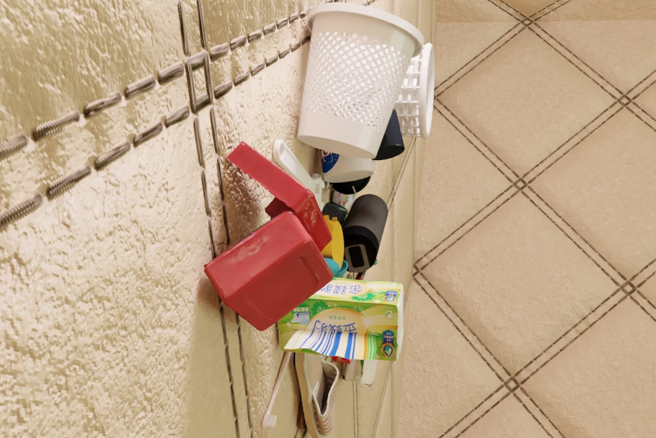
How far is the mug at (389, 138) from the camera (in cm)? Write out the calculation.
Edges: (395, 110), (374, 160)
Physical size parallel to the image plane ≈ 10.1 cm
Size in the image = √((395 − 374)² + (160 − 110)²) = 54 px
Focal length ≈ 620 px
Depth = focal length × physical size / size in the image = 620 × 10.1 / 54 = 116.0 cm
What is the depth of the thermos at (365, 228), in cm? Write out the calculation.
Edges: (372, 194), (351, 272)
Physical size parallel to the image plane ≈ 16.3 cm
Size in the image = √((372 − 351)² + (272 − 194)²) = 81 px
Depth = focal length × physical size / size in the image = 620 × 16.3 / 81 = 124.8 cm
